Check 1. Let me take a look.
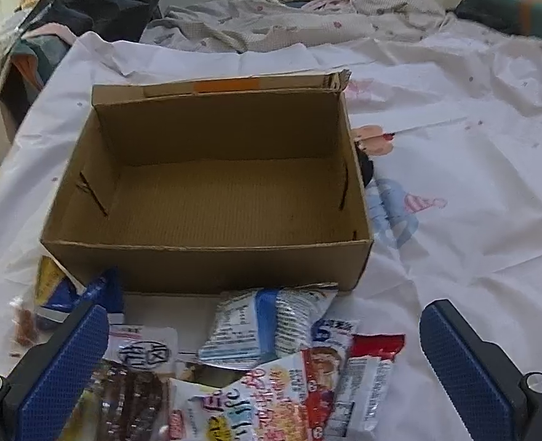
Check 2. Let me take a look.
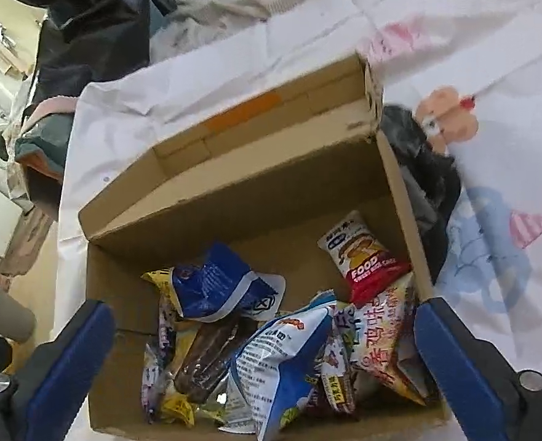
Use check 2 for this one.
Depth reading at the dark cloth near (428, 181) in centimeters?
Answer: roughly 31.4 cm
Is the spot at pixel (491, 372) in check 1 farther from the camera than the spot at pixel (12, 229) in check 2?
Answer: nope
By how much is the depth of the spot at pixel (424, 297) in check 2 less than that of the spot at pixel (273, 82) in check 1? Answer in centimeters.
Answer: 34.8 cm
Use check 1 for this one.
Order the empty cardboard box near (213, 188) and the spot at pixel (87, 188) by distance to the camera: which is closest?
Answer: the spot at pixel (87, 188)
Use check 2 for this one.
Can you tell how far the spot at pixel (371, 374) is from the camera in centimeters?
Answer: roughly 22.2 cm
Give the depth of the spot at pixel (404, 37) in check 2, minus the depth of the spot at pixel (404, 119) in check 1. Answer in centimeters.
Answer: -12.6 cm
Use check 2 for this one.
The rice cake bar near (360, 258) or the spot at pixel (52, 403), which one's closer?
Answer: the spot at pixel (52, 403)
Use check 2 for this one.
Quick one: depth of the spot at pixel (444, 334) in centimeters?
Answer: roughly 9.4 cm
